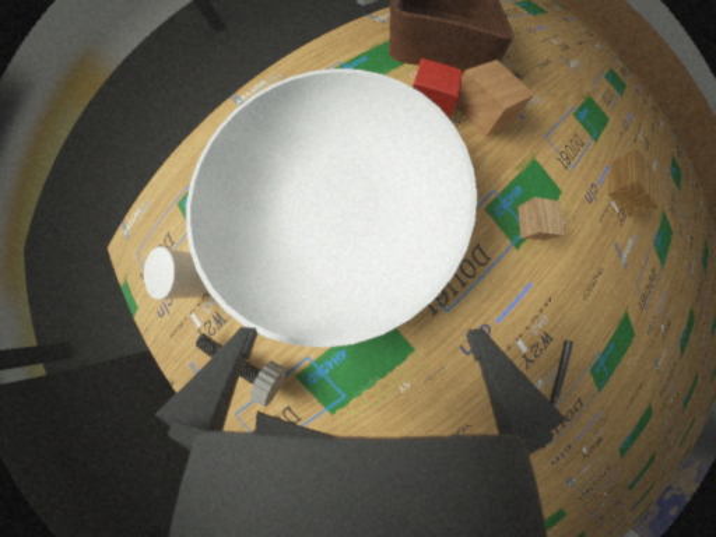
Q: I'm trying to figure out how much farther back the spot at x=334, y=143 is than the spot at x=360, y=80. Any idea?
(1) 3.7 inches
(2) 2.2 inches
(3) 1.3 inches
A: (3)
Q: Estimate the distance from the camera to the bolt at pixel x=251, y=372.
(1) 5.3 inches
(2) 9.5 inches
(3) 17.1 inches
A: (1)
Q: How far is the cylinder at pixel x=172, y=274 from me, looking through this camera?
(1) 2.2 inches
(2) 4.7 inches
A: (2)
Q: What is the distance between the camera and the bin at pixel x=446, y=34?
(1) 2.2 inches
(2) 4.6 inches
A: (2)
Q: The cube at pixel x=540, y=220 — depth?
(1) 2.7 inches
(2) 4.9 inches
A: (2)
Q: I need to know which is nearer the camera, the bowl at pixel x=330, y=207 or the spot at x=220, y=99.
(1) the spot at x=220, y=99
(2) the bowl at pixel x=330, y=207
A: (2)
